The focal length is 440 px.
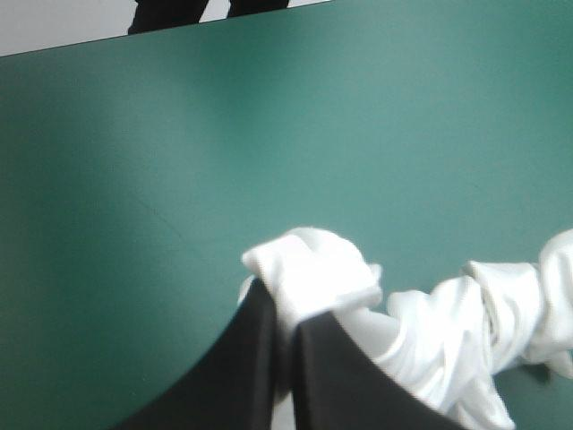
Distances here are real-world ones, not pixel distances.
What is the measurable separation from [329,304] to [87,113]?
504 mm

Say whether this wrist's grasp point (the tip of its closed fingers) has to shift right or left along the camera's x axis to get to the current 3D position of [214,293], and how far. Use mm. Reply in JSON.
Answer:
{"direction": "left", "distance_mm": 69}

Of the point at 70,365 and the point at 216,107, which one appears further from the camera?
the point at 216,107

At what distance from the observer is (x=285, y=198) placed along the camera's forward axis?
0.498m

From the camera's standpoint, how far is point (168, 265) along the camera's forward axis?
1.461 ft

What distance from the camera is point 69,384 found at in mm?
385

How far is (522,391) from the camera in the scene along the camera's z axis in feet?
1.384

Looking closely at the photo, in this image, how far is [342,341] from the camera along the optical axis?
0.084m

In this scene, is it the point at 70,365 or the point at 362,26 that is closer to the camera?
the point at 70,365

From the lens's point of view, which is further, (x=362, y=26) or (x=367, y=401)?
(x=362, y=26)

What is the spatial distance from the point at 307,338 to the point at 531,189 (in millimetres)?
546

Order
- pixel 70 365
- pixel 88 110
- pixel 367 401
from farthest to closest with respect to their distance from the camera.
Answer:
pixel 88 110 → pixel 70 365 → pixel 367 401

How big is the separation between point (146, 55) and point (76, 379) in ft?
1.289

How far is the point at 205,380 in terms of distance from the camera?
71 mm

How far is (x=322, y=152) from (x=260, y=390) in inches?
18.76

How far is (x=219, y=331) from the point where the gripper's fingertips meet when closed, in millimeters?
319

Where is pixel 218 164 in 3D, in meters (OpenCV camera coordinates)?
(-0.075, -0.033, 0.511)

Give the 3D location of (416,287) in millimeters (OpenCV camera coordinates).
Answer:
(139, 98, 461)

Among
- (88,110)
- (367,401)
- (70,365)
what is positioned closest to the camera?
(367,401)

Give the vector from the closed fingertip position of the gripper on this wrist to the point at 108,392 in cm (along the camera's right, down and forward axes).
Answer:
(-15.2, 14.1, 26.5)

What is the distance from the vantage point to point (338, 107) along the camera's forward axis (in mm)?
577

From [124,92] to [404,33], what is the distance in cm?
40.8

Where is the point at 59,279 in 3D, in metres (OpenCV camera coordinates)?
(-0.214, 0.082, 0.427)

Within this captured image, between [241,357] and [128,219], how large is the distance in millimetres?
417

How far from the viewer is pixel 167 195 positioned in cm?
48.4

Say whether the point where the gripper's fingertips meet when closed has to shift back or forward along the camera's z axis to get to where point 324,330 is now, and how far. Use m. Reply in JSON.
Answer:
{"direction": "back", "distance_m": 0.031}

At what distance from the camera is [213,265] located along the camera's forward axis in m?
0.449
